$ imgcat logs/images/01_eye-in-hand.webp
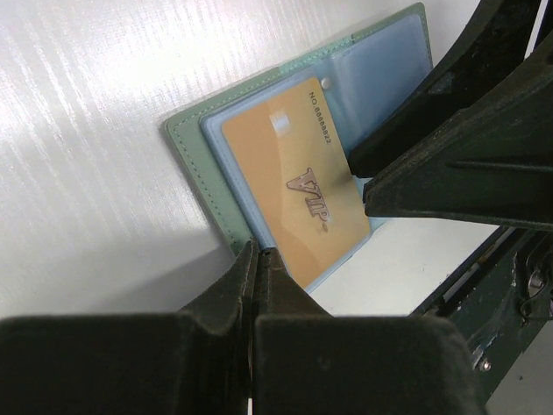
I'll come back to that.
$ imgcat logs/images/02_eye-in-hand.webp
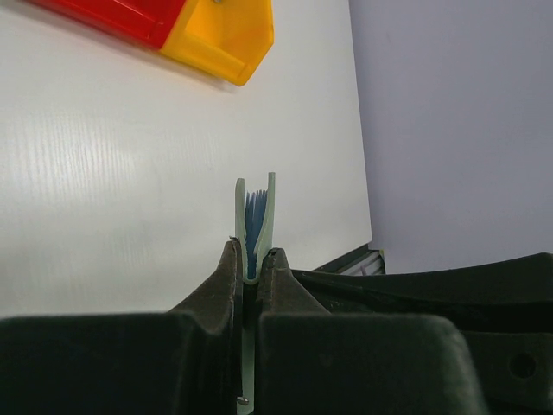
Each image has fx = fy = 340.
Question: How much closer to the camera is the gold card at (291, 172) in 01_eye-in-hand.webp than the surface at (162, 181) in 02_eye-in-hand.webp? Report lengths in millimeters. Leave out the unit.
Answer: 207

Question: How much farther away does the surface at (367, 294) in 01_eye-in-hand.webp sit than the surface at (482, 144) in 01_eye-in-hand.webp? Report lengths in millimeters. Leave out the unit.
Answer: 83

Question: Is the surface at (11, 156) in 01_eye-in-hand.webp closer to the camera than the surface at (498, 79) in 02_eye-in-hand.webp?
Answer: yes

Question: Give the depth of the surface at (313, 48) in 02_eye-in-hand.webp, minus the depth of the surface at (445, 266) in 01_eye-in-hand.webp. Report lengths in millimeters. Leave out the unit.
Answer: 374

